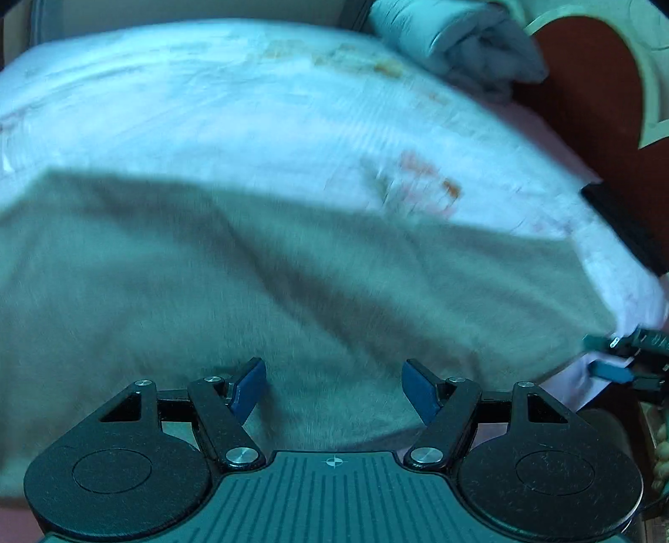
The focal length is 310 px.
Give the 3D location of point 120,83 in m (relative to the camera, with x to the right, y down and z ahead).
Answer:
(-0.349, -0.317, 0.359)

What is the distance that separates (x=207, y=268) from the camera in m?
0.18

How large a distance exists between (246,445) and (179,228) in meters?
0.17

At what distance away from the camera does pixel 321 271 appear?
0.675 ft

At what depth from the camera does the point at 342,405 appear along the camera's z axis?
157mm

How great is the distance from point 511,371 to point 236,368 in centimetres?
19.2

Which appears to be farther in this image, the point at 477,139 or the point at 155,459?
the point at 477,139

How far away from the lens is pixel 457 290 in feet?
0.78

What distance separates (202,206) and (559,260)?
1.289ft

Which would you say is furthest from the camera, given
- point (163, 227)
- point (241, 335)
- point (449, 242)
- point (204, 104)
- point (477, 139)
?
point (477, 139)

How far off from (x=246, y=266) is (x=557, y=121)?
1186 mm

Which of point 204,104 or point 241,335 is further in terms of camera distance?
point 204,104

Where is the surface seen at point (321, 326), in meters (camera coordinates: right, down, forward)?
(-0.008, 0.032, 0.183)

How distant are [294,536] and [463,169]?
44.6 cm

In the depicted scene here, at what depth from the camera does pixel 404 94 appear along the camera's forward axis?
56.1cm

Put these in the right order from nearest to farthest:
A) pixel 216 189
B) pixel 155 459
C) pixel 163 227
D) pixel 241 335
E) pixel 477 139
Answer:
pixel 155 459 < pixel 241 335 < pixel 163 227 < pixel 216 189 < pixel 477 139

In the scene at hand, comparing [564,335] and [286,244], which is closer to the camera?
[286,244]

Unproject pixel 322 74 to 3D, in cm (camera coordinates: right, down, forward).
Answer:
(-2.3, -37.7, 51.6)

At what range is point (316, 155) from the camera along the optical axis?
12.41 inches

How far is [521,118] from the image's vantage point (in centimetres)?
83.6

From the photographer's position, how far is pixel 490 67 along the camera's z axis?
0.76 m

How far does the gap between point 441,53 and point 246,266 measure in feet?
2.96

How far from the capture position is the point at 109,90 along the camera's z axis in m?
0.34
